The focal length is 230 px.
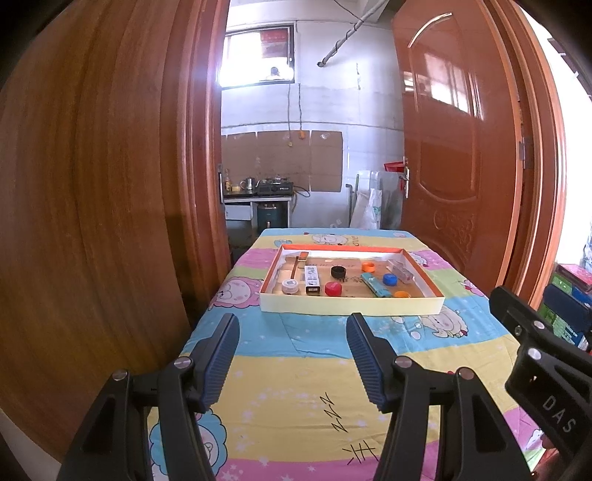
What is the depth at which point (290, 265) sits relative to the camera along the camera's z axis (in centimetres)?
49.6

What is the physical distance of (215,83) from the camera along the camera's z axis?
321mm

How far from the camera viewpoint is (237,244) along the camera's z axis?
2.226 m

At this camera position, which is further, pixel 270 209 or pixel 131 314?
pixel 270 209

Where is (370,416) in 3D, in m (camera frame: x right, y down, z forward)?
(0.074, 0.152, 0.172)

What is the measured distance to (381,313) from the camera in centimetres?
32.4

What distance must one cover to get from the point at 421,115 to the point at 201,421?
4.466ft

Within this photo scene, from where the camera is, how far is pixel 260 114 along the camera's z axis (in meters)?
2.048

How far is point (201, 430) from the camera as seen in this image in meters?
0.152

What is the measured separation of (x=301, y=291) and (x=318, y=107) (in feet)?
7.588

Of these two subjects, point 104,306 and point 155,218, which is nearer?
point 104,306

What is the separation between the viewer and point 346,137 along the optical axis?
2.107m

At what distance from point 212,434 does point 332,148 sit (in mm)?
2445

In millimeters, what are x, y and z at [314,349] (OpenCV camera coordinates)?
(26, 113, 267)

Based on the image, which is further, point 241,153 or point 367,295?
point 241,153

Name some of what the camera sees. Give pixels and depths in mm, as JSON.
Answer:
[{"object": "white jar", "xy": [289, 286], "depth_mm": 389}, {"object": "shallow cardboard tray", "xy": [347, 305], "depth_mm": 323}, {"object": "black cap", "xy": [338, 272], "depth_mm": 452}, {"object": "colourful cartoon cloth", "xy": [296, 387], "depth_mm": 211}, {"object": "blue cap", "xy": [390, 279], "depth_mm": 406}]

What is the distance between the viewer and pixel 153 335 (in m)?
0.227

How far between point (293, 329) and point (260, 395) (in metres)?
0.117
